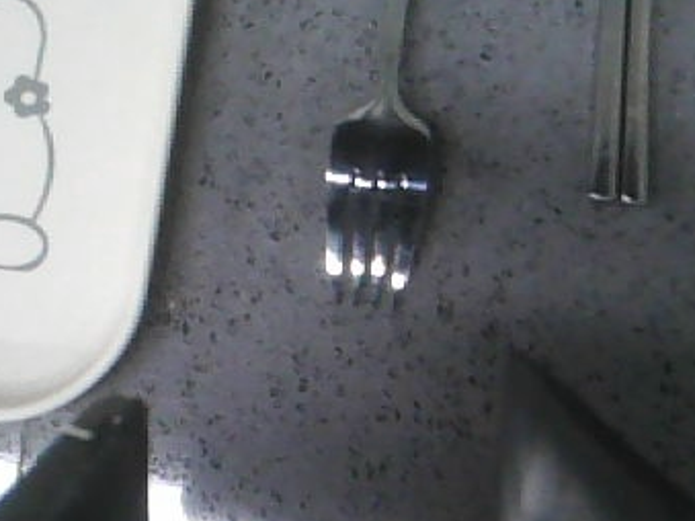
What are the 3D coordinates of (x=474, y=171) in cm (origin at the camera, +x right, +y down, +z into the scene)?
(3.2, -2.2, 25.1)

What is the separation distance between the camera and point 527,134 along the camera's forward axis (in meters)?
0.25

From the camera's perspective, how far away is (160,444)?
0.25 m

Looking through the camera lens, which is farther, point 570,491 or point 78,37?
point 78,37

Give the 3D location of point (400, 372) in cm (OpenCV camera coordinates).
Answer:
(1.3, 2.7, 24.6)

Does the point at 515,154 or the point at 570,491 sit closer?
the point at 570,491

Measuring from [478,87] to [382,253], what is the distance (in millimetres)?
49

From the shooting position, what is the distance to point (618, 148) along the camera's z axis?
250mm

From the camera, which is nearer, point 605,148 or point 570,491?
point 570,491

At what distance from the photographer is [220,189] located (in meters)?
0.25

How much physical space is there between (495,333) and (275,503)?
6.6 cm

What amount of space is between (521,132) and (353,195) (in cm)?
4.5

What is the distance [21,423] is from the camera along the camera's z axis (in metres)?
0.25

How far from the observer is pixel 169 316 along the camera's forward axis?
249mm

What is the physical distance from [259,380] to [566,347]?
0.07 meters

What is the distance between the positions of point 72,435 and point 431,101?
170 millimetres

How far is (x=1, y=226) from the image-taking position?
0.823ft

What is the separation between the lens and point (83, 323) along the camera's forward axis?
24.7 cm

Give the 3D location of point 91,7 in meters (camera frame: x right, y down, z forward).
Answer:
(-0.067, -0.066, 0.257)

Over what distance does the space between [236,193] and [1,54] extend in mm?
72

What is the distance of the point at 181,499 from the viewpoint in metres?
0.24

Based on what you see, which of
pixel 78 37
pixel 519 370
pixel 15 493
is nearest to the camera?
pixel 15 493

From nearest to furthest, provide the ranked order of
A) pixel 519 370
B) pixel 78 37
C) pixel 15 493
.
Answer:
1. pixel 15 493
2. pixel 519 370
3. pixel 78 37
